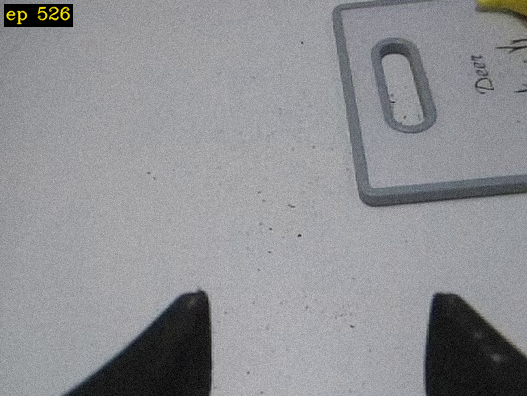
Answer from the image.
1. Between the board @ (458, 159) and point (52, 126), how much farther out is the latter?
8.1 cm
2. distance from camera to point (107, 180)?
44.8 cm
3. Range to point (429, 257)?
37.2 cm
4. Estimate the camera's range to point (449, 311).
10.6 cm
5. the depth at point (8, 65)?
54.6 cm
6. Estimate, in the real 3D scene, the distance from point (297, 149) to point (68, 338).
20.2 cm
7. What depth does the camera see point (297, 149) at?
44.1 cm
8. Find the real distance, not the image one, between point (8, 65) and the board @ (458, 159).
40.5 cm
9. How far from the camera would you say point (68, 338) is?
37.3 cm
